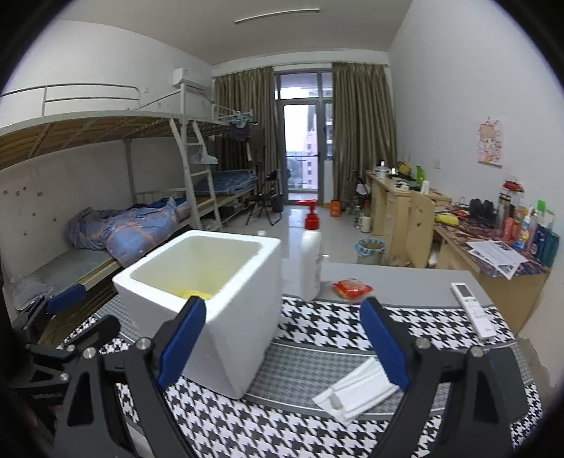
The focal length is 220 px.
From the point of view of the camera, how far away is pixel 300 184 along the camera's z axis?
13.171 ft

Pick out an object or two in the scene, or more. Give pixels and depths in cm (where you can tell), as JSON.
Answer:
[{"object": "yellow sponge", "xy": [192, 293]}, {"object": "houndstooth cloth", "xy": [317, 328], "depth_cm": 35.4}]

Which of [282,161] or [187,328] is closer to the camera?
[187,328]

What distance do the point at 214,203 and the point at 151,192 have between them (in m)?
0.820

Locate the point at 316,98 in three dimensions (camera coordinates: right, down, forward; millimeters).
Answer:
(629, -2589, 3293)

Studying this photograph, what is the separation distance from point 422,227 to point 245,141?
314.3 centimetres

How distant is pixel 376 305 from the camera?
3.94 inches

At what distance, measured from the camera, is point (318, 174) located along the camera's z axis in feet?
12.423

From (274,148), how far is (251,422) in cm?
391.2

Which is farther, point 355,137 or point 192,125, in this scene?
point 355,137

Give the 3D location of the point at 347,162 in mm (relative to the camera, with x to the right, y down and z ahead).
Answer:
(1109, -1327, 3422)

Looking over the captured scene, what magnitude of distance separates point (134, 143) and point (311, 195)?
314.7 centimetres

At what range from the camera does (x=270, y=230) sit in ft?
9.533

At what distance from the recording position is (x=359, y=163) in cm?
339.1

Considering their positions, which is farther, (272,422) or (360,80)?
(360,80)

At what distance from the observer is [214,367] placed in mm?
192

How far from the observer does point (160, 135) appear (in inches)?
93.65

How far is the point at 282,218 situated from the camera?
336.7cm
